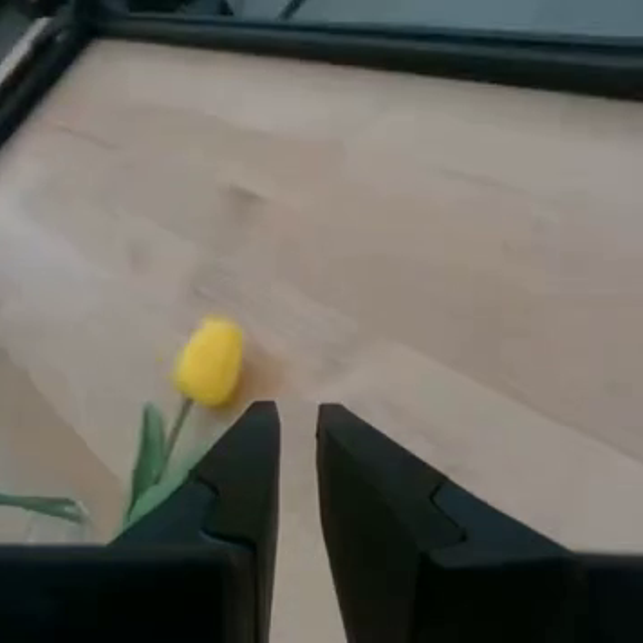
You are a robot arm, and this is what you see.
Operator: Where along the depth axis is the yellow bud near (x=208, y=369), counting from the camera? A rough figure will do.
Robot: 12in
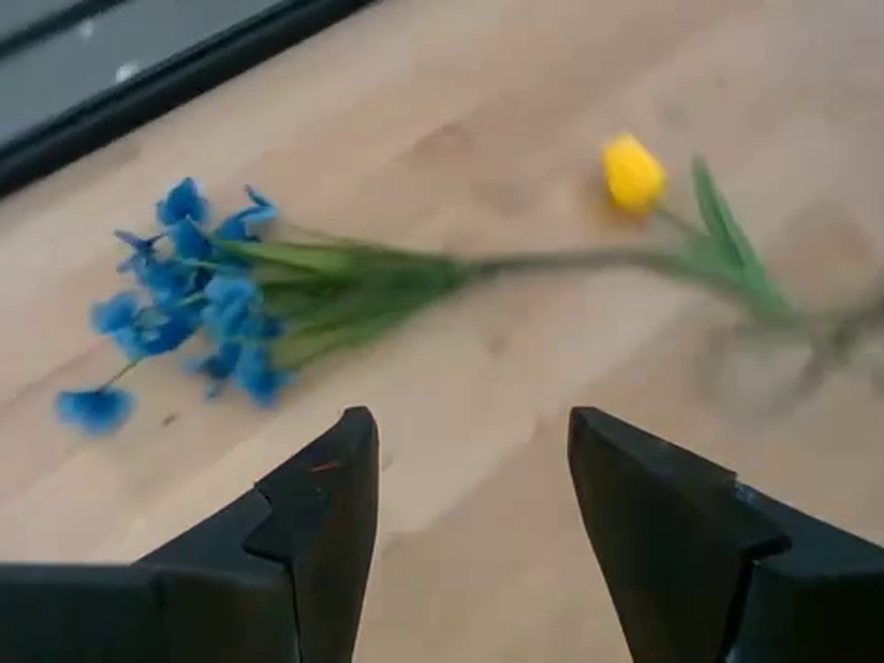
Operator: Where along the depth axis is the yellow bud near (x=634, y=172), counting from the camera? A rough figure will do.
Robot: 14in
